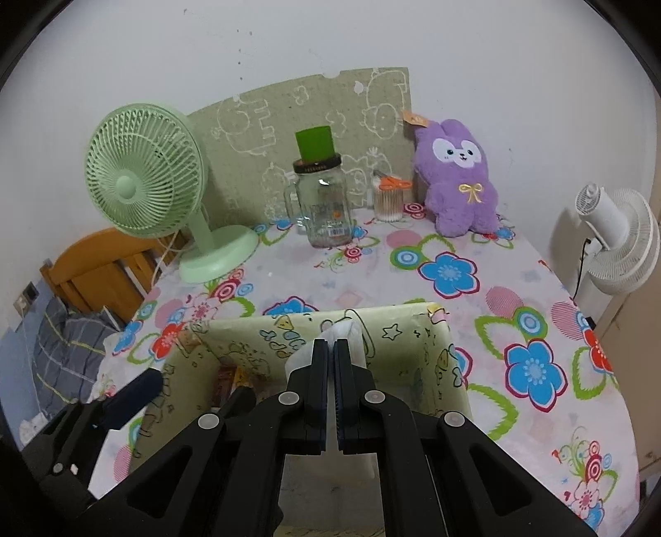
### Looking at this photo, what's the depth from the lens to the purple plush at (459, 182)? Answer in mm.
338 millimeters.

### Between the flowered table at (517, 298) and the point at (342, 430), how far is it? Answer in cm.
~29.7 centimeters

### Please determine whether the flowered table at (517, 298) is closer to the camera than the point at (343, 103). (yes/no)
yes

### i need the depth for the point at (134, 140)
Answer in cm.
I'd estimate 21.0 centimeters.

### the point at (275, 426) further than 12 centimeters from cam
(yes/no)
no

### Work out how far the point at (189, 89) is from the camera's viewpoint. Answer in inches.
Maybe 13.1 inches.

